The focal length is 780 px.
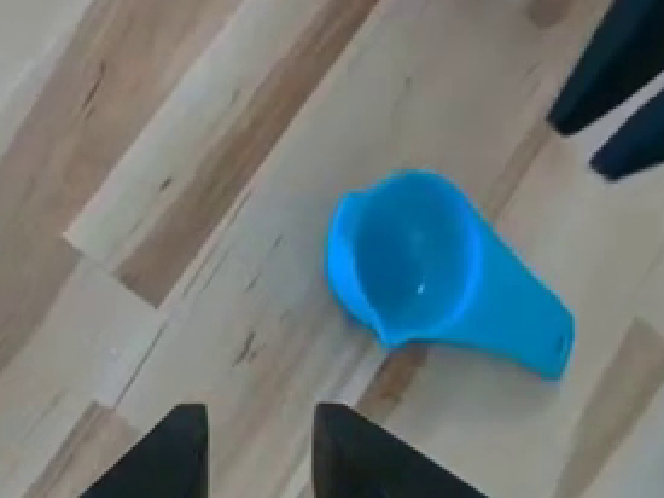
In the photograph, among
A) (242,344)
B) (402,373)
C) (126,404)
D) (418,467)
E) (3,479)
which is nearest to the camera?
(418,467)

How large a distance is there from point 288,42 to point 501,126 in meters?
0.10

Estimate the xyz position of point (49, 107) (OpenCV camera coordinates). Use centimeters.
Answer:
(-10.3, -5.2, 27.7)

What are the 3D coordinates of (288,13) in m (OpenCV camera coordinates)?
(-0.019, -0.095, 0.324)

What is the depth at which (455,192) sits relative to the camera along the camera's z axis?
0.31m

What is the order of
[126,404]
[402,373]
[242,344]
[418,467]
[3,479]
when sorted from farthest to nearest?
[402,373] → [242,344] → [126,404] → [3,479] → [418,467]

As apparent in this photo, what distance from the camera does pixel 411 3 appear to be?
350mm

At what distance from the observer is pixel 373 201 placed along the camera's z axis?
302 millimetres

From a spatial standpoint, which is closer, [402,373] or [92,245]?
[92,245]

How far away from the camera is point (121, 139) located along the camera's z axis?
287 mm

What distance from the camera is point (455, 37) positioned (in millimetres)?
358

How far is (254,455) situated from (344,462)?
0.22 m

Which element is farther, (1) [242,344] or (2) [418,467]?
(1) [242,344]

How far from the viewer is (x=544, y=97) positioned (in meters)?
0.38

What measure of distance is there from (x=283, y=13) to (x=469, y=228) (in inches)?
4.45

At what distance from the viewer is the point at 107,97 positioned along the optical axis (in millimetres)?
287

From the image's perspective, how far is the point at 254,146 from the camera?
311 mm

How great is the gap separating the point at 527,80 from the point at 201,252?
0.564 feet

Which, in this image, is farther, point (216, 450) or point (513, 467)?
point (513, 467)

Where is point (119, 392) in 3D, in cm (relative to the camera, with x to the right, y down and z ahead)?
(-7.8, 5.2, 27.6)

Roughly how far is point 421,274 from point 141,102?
128mm

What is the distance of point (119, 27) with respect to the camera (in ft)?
0.96

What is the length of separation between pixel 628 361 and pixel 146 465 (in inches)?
13.28
